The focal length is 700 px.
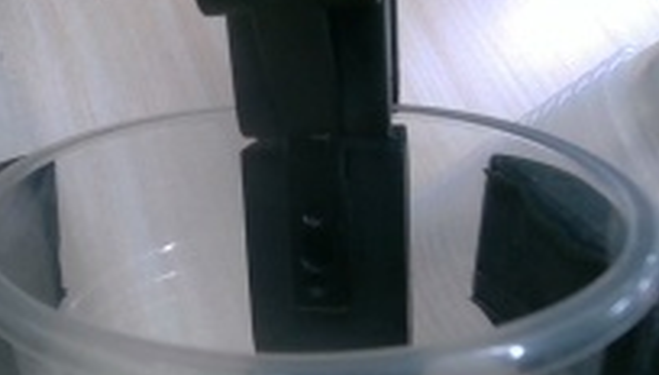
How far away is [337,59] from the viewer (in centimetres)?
8.6

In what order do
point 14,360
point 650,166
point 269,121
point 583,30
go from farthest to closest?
point 583,30 > point 650,166 > point 269,121 > point 14,360

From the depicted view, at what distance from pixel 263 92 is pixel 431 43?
0.25m

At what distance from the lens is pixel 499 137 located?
0.406 feet

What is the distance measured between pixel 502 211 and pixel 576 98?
0.09 metres

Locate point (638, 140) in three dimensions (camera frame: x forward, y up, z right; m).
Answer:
(0.171, 0.011, 0.068)

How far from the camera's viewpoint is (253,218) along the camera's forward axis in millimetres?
98

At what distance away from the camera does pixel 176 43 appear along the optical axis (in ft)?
0.77

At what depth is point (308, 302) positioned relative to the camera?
8.4 centimetres

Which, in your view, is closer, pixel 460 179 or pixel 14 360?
pixel 14 360

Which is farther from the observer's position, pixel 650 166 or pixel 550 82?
pixel 550 82

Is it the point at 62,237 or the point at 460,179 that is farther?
the point at 460,179

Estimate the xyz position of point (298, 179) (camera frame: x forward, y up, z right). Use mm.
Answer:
(96, 1, -4)

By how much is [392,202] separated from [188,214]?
0.07 metres

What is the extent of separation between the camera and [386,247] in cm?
8.2

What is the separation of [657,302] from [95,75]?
171mm

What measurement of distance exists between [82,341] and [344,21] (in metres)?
0.05

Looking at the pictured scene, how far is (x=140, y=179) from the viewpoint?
13.4 centimetres

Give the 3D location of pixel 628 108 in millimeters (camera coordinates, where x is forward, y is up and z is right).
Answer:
(176, 19, 68)

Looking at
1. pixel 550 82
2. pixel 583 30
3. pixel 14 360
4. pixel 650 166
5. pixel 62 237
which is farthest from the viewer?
pixel 583 30

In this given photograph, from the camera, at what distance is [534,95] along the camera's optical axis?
1.163 feet

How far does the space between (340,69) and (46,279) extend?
0.06 meters

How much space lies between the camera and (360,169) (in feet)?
0.31
